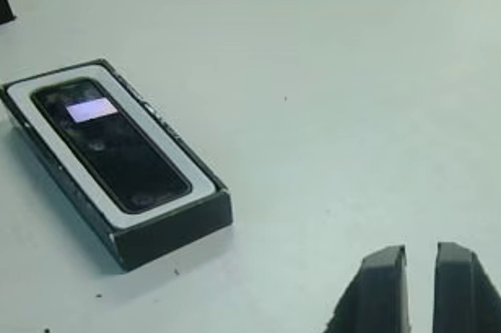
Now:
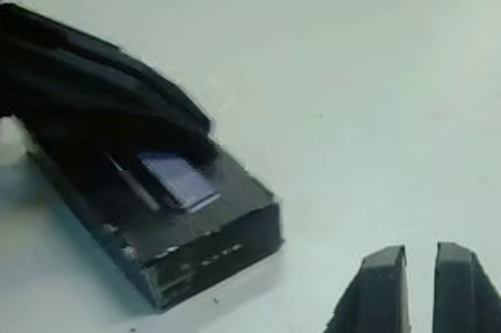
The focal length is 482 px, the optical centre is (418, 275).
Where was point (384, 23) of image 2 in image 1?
[362, 0]
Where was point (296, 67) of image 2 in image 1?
[270, 43]
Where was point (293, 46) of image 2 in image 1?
[269, 21]
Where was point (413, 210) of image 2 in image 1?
[372, 190]
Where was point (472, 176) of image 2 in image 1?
[433, 158]
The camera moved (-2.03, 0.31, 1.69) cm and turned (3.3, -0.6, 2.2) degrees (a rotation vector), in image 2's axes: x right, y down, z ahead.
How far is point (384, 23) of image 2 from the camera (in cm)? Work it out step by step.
Match in image 1: (362, 0)
Lens distortion: small
With the camera's turn undone = (362, 0) rotated by (-3.3, 0.6, -2.2) degrees = (359, 38)
Shift in x = 359 - 384 = -25 px
Pixels from centre = 359 - 418 = -59 px
Depth = (focal length * move right - pixels from centre * move ahead) / shift = (482 * (-2.03) - (-59) * 1.69) / (-25) = (-978.46 - (-99.71)) / (-25) = -878.75 / (-25) = 35.1 cm
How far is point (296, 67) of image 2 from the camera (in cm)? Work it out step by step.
Match in image 1: (270, 43)
Lens distortion: small
With the camera's turn undone = (270, 43) rotated by (-3.3, 0.6, -2.2) degrees = (271, 82)
Shift in x = 271 - 296 = -25 px
Pixels from centre = 271 - 418 = -147 px
Depth = (focal length * move right - pixels from centre * move ahead) / shift = (482 * (-2.03) - (-147) * 1.69) / (-25) = (-978.46 - (-248.43)) / (-25) = -730.03 / (-25) = 29.2 cm
